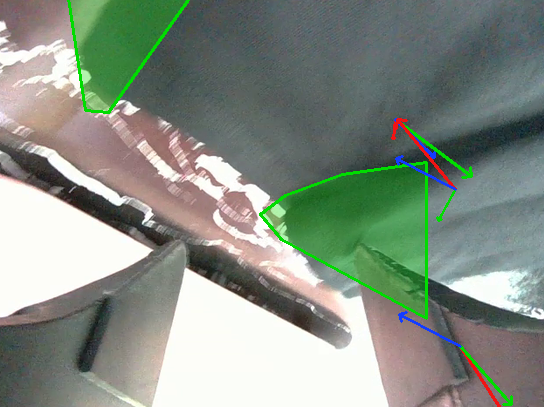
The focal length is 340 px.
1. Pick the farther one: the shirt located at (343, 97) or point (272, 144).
Point (272, 144)
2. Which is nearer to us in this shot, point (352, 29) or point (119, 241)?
Point (352, 29)
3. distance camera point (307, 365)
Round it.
14 in
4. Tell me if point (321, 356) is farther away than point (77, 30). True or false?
True
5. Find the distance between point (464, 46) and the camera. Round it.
4 in
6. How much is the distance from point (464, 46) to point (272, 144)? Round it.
3 in
